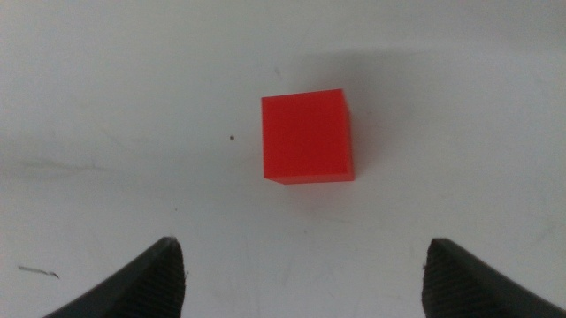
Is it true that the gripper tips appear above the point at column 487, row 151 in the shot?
No.
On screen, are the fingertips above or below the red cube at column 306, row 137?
In the camera image, the fingertips are below the red cube at column 306, row 137.
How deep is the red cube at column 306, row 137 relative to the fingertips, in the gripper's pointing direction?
0.115 m along the approach axis.
